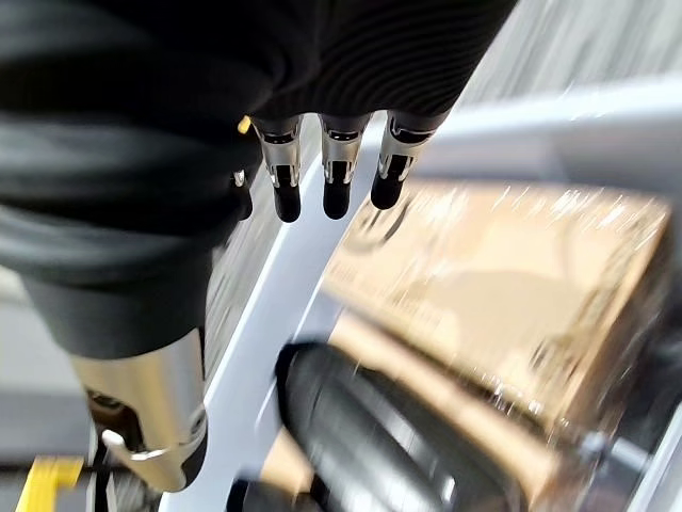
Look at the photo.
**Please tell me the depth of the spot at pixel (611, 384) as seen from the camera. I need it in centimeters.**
About 21.1 cm.

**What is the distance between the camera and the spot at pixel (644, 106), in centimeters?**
About 18.7 cm.

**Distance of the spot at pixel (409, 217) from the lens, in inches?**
About 12.5 in.

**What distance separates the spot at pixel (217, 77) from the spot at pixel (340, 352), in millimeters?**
About 298 mm.

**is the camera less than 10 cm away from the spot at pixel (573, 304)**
No.

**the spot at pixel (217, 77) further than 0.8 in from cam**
Yes.

